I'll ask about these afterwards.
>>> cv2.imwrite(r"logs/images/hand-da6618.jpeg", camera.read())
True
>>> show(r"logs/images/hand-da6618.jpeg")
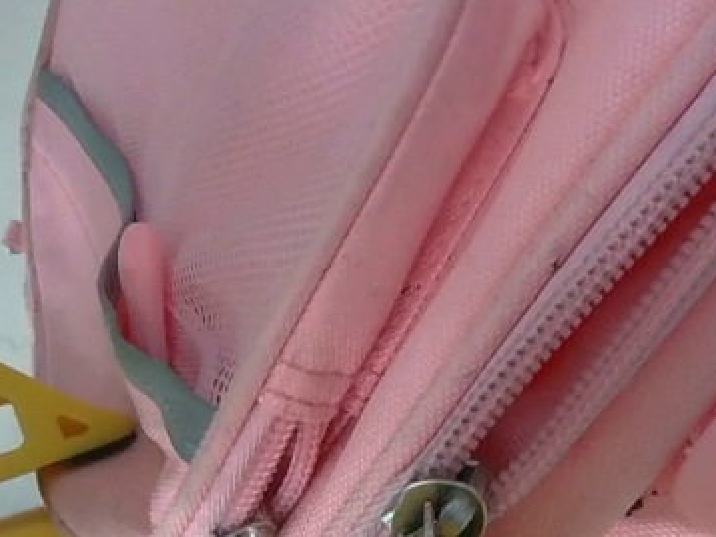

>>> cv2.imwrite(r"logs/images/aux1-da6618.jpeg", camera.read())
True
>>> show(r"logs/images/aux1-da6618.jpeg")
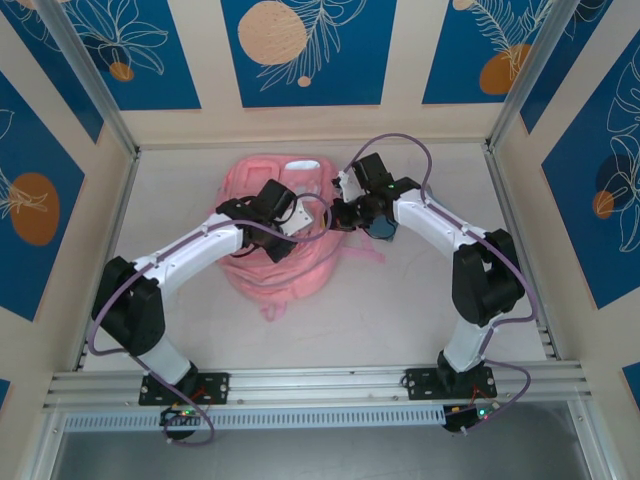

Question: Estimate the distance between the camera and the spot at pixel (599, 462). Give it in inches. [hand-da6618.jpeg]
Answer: 4.8

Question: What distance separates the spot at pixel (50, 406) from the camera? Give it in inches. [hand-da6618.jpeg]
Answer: 6.3

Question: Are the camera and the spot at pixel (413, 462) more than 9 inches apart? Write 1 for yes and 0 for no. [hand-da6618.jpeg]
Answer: 0

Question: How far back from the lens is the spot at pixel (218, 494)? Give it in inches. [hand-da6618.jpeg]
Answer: 5.1

